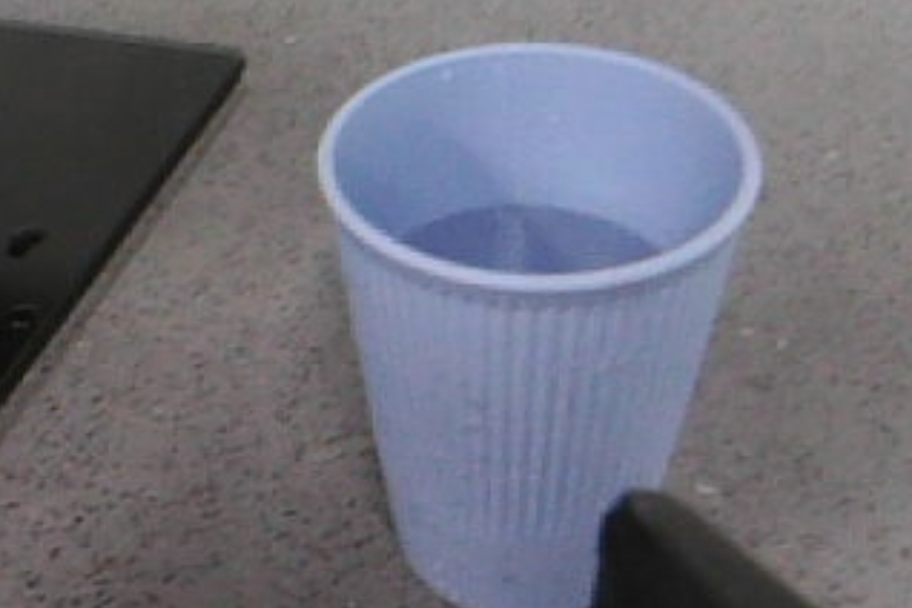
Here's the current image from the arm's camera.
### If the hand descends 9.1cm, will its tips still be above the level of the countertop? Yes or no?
yes

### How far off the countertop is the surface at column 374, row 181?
It's 9.0cm up.

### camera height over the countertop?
The camera is at 26.3cm.

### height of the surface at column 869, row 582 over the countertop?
It's 0.0cm up.

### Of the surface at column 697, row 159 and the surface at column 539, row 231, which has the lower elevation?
It's the surface at column 539, row 231.

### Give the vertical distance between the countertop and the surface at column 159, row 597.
Its height is 0.0cm.

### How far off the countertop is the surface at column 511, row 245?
It's 6.8cm up.

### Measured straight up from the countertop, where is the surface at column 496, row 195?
Its height is 7.4cm.

